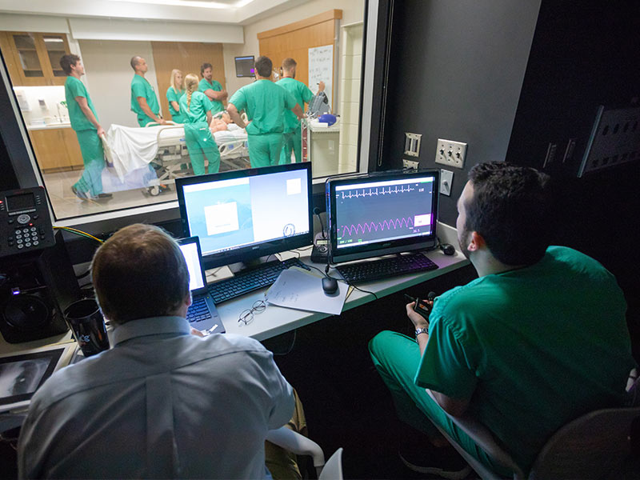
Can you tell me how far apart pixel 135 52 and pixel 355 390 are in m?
6.25

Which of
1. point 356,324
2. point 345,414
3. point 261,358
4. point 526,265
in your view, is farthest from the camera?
point 356,324

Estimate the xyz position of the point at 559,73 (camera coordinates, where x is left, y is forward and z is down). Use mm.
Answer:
(-1045, 1479, -727)

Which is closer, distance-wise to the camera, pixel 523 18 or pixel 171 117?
pixel 523 18

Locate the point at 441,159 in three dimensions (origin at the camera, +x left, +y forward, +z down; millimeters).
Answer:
(-634, 1774, -421)

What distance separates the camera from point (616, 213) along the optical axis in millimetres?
2211

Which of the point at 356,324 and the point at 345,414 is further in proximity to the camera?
the point at 356,324

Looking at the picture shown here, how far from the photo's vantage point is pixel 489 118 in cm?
152

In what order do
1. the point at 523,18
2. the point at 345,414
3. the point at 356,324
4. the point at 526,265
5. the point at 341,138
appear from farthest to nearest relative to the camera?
the point at 341,138
the point at 356,324
the point at 345,414
the point at 523,18
the point at 526,265

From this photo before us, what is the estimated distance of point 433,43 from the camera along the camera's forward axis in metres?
1.67

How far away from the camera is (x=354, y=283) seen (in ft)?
4.71

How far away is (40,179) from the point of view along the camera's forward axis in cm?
140

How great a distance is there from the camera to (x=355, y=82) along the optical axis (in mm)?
2303

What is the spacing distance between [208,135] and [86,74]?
2.96m

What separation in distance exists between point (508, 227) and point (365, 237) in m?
0.74

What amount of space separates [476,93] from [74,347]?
6.03 ft

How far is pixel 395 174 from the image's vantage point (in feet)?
5.04

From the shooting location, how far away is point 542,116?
1524 mm

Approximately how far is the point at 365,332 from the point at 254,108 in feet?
8.04

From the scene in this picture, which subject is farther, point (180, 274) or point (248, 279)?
point (248, 279)

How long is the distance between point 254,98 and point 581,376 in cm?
330

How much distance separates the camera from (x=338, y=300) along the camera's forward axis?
4.35ft

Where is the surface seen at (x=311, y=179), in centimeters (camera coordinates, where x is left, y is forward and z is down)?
(4, 151, -27)
